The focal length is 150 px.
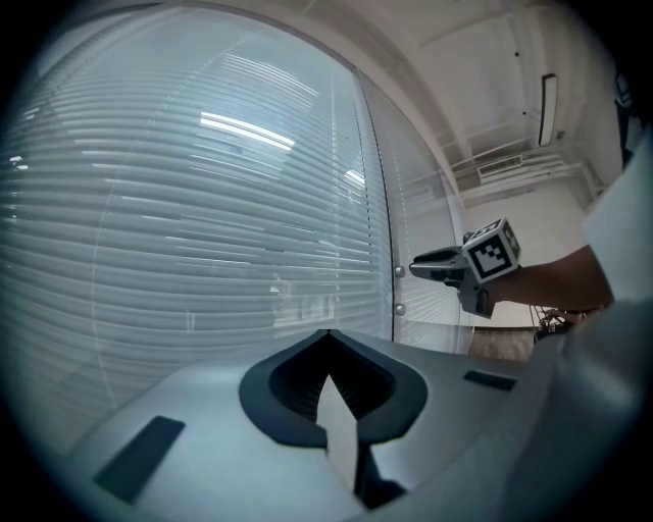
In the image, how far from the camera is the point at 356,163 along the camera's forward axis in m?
0.366

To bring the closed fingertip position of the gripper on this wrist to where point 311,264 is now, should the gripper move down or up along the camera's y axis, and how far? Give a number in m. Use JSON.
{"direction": "up", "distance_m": 0.045}

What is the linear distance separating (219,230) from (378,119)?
746mm

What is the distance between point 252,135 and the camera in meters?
0.208

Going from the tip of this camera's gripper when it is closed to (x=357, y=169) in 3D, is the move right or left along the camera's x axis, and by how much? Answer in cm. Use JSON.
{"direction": "right", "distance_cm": 7.0}

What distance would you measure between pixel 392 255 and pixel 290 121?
40.9 cm

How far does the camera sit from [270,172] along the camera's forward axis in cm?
22.6

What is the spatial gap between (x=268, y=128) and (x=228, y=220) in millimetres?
197

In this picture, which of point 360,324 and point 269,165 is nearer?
point 269,165

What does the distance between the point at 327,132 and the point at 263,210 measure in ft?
0.902

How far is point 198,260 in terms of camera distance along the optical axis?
6.28 inches

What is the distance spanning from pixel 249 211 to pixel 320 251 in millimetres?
134

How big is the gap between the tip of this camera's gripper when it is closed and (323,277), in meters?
0.163

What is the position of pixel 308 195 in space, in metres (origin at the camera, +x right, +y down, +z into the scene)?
(-0.035, -0.118, 0.268)

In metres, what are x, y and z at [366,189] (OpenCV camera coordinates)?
(0.103, -0.186, 0.377)

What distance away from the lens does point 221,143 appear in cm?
17.8

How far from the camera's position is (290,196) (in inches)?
9.66

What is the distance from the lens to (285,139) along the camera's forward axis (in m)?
0.246

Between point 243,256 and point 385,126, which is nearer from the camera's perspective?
point 243,256

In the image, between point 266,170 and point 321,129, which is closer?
point 266,170

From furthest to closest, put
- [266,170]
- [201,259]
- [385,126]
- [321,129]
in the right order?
[385,126] > [321,129] > [266,170] > [201,259]

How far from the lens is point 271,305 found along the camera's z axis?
0.696ft

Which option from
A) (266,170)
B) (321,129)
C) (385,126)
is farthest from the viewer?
(385,126)

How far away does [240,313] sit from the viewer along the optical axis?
0.605ft

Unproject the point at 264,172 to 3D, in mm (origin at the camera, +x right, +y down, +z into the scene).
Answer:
(-102, -141, 220)

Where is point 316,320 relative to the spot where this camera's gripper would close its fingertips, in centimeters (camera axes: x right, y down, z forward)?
(-2.6, 5.2, 14.3)

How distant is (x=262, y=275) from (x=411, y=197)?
639mm
